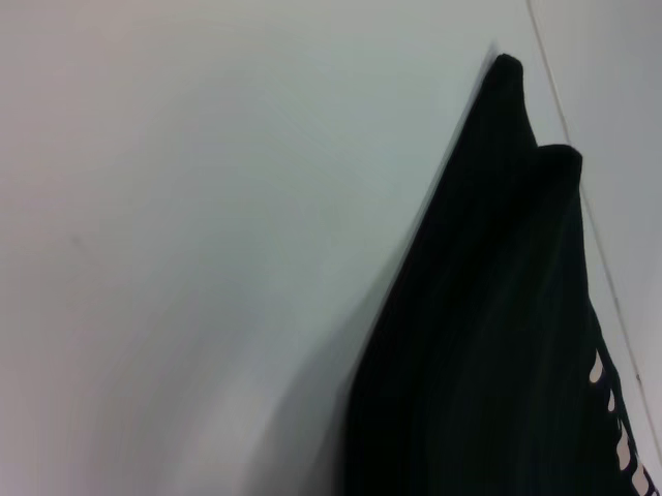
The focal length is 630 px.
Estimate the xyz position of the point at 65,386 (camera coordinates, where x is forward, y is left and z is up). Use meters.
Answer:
(0.122, 0.050, -0.026)

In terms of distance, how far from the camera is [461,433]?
213 millimetres

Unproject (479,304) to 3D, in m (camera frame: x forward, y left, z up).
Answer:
(0.217, -0.053, -0.018)

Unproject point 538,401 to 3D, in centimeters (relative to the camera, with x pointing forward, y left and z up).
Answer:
(27.3, -9.2, -6.5)

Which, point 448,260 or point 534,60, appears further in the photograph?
point 534,60

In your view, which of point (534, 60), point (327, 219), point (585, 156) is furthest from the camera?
point (585, 156)

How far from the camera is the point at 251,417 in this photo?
162 millimetres

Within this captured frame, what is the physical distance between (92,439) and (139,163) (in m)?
0.057

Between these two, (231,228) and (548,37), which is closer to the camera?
(231,228)

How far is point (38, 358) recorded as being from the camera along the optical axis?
11.8 cm

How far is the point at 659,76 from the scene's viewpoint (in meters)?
0.582

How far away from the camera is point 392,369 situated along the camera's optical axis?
0.648ft

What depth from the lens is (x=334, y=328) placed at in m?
0.189

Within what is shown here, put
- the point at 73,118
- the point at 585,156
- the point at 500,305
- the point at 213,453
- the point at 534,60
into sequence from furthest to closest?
1. the point at 585,156
2. the point at 534,60
3. the point at 500,305
4. the point at 213,453
5. the point at 73,118

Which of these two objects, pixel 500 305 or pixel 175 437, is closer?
pixel 175 437

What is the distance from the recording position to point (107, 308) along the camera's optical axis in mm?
129

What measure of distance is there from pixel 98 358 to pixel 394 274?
4.42 inches

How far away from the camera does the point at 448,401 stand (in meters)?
0.199

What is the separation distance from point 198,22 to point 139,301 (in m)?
0.065

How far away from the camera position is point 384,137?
0.209 m

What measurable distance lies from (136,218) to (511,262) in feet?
0.476

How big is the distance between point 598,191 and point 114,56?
36.3 cm

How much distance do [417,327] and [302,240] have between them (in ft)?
0.183
